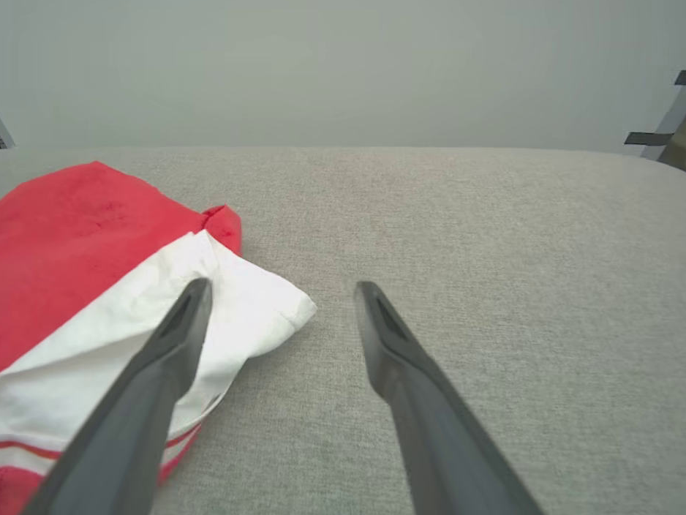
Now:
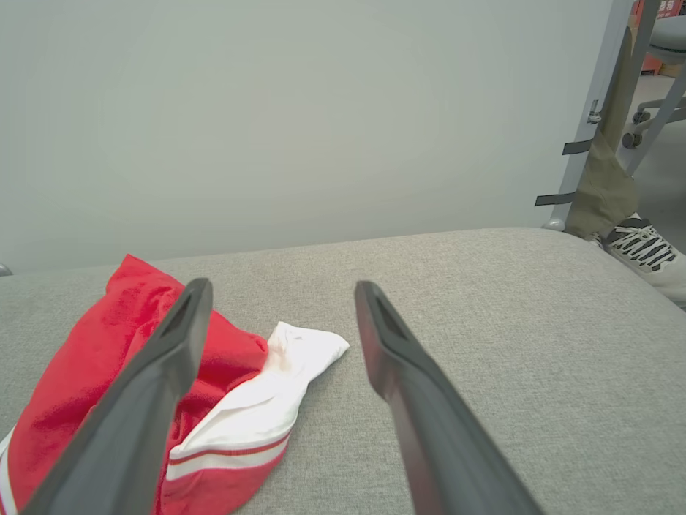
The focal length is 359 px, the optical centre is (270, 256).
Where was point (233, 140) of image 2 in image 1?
[291, 17]
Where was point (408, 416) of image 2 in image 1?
on the gripper
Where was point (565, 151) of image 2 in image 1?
[678, 81]
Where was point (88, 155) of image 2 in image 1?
[121, 23]
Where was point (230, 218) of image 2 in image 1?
[274, 118]
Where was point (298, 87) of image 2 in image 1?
out of view
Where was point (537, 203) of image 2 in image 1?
[628, 140]
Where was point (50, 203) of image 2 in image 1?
[75, 80]
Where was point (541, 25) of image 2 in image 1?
out of view
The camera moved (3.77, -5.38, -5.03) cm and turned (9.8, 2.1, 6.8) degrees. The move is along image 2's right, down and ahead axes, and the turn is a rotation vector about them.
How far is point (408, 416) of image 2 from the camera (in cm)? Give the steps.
In image 1: it moves with the camera, so can't triangulate
Depth by eye ≈ 7.3 cm
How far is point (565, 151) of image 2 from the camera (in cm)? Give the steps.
In image 1: (678, 81)
Lens distortion: too large to triangulate
Depth by eye ≈ 57.7 cm
